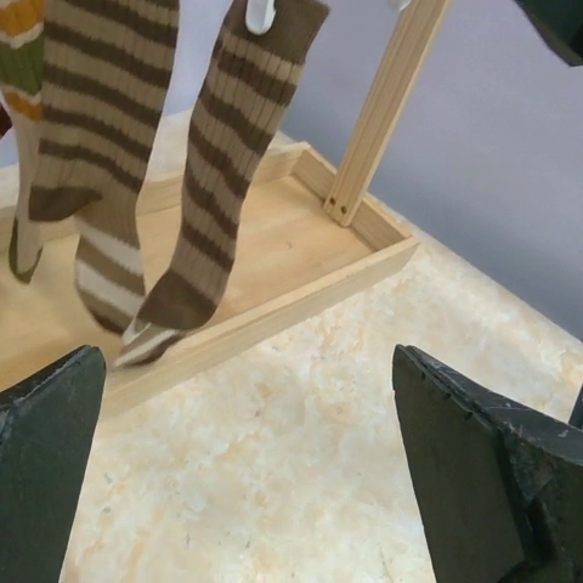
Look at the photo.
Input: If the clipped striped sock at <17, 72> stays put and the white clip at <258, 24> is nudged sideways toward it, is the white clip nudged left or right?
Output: left
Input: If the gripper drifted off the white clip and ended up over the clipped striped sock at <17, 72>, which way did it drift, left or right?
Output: left
